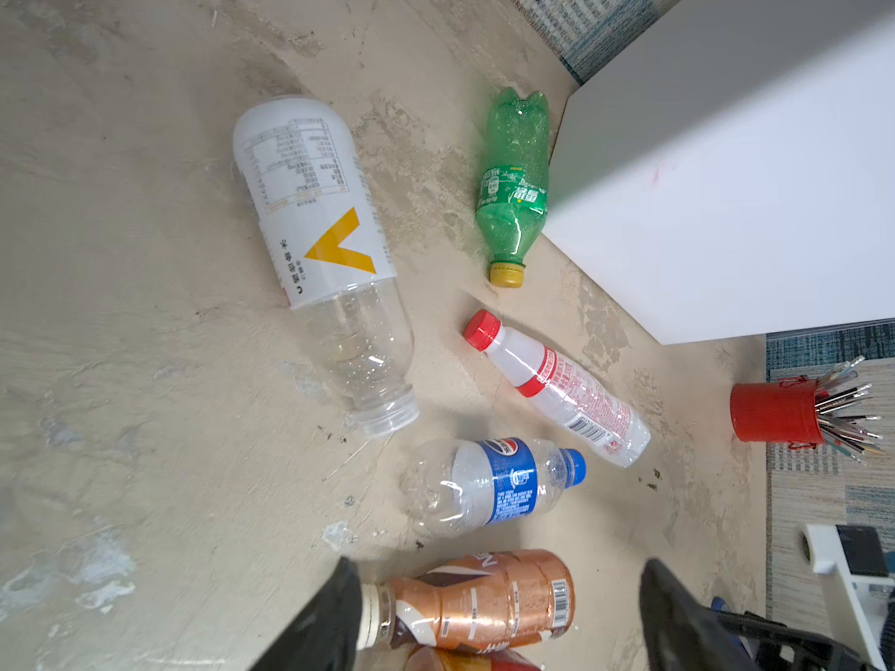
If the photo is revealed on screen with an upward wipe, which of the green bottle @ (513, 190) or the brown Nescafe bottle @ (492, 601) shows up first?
the brown Nescafe bottle
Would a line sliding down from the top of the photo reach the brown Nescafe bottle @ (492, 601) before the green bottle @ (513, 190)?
no
